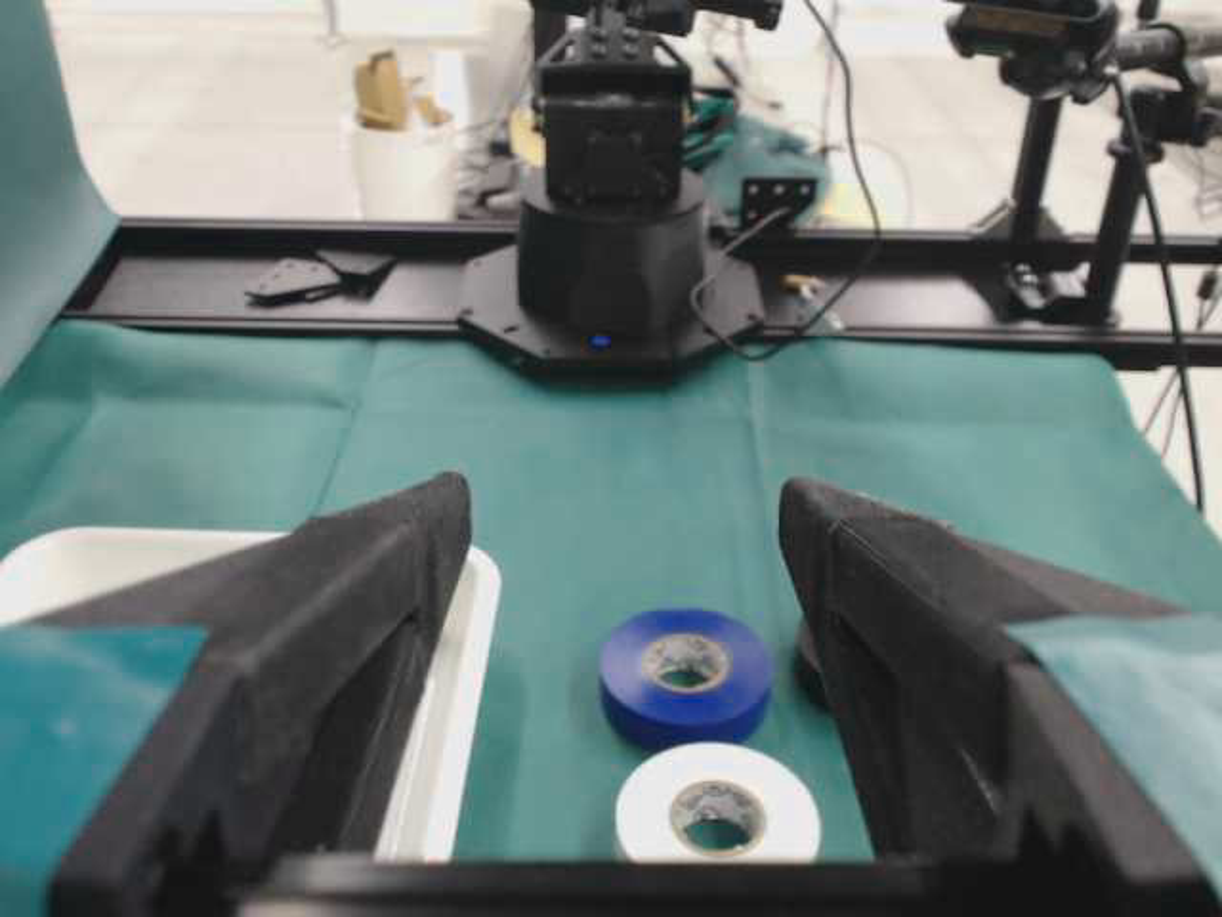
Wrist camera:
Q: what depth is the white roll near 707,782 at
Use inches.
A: approx. 18.5 in
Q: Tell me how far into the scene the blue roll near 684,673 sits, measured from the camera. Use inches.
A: approx. 21.2 in
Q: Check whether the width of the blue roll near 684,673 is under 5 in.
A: yes
